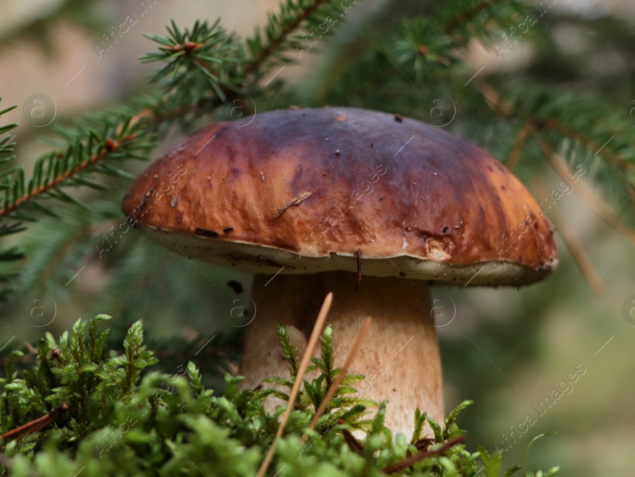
Input: Teleop here, how wide is the mushroom stem seen at column 380, row 351 so I can set the jaws?
Options: 3.5in | 1.8in
Output: 1.8in
Input: Find the depth of the mushroom stem seen at column 380, row 351.
Options: 6.8in | 1.2in | 2.1in | 3.8in
Output: 6.8in
Input: What's the camera depth reading for the brown twig seen at column 340, row 375?
Options: 5.5in | 2.7in
Output: 5.5in
Input: Compute the norm of the vector from the mushroom stem seen at column 380, row 351 to the brown twig seen at column 340, row 375.
Options: 0.7in | 1.4in
Output: 1.4in
Input: Report the longest visible dimension of the brown twig seen at column 340, row 375.
Options: 5.6in | 2.6in | 1.2in | 12.1in
Output: 1.2in
